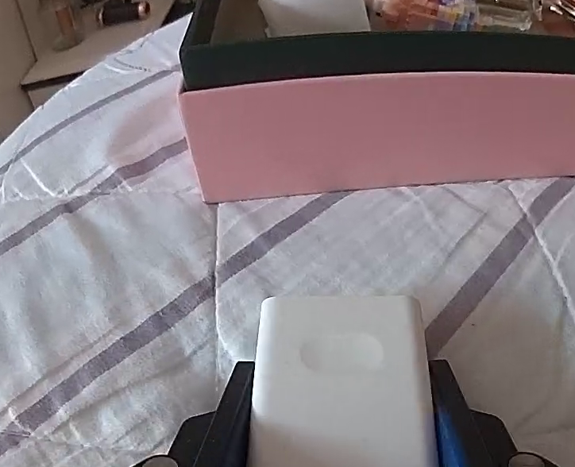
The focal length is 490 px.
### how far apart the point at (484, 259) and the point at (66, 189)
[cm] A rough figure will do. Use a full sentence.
The estimated distance from the point at (66, 189) to the point at (484, 259) is 16 cm.

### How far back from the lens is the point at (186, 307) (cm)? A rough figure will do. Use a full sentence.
From the viewpoint of this photo, the point at (186, 307) is 14 cm away.

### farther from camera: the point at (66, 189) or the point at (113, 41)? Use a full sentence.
Measured from the camera, the farther of the point at (66, 189) and the point at (113, 41) is the point at (113, 41).

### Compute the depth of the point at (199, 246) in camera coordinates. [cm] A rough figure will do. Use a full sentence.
The distance between the lens and the point at (199, 246) is 16 cm.

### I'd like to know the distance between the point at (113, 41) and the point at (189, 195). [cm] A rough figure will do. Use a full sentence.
The actual distance between the point at (113, 41) and the point at (189, 195) is close to 94 cm.

